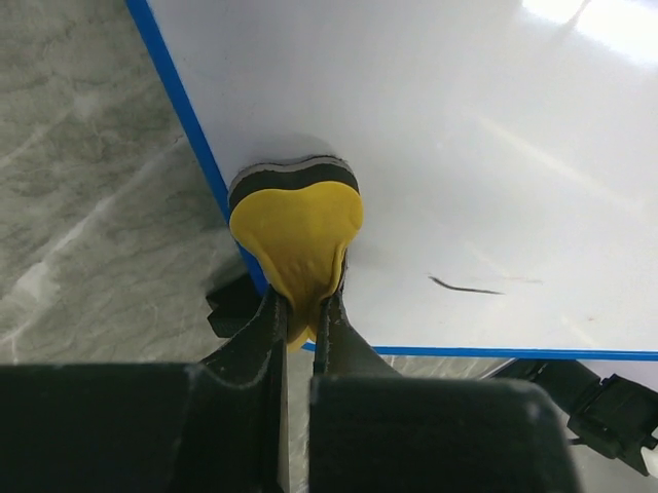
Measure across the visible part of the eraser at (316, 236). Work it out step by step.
Physical size ~ 3.5 cm
Opposite edges: (260, 264), (363, 213)
Apparent size = sqrt((363 - 260)**2 + (264 - 213)**2) = 115 px
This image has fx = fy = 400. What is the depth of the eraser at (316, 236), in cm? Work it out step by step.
Depth = focal length * physical size / apparent size = 400 * 3.5 / 115 = 12.2 cm
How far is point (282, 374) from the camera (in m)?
0.075
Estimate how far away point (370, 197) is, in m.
0.136
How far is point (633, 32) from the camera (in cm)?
10.4
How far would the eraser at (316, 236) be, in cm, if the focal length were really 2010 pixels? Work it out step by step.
Depth = focal length * physical size / apparent size = 2010 * 3.5 / 115 = 61.2 cm
